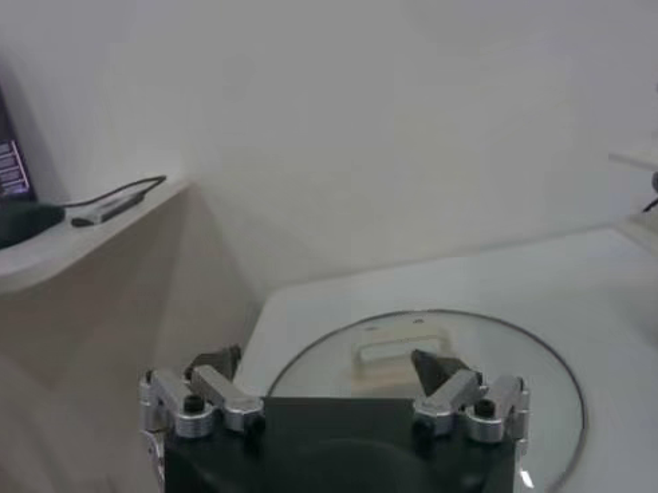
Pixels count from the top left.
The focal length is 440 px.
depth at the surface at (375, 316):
54 cm
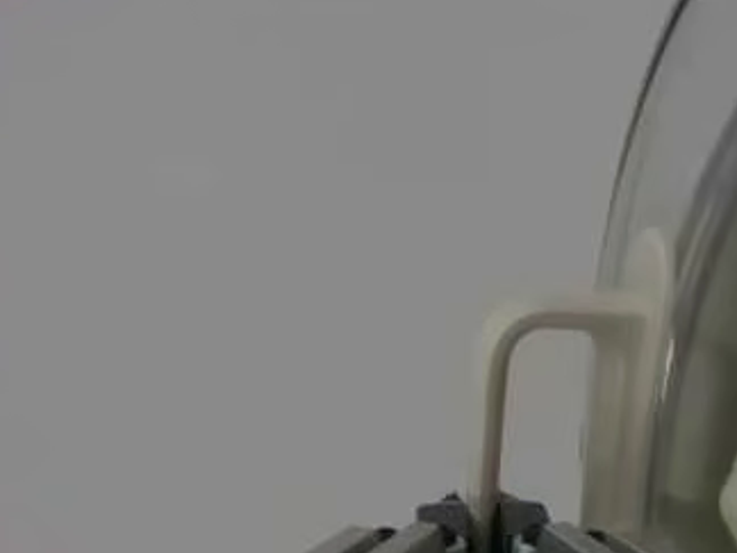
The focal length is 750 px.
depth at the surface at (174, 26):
50 cm
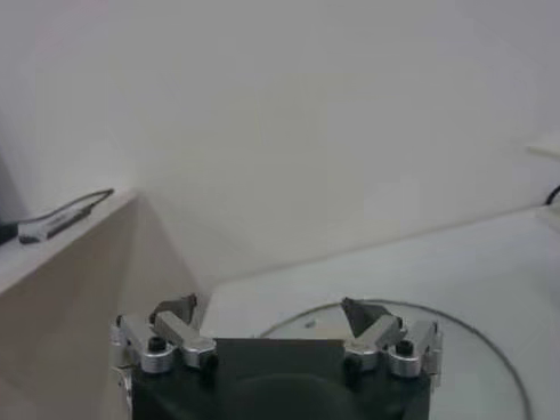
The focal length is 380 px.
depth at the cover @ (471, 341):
38 cm
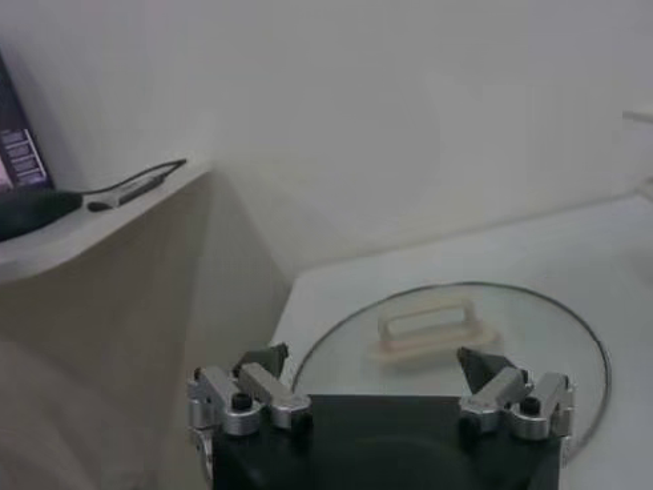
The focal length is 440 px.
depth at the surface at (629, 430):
28 cm
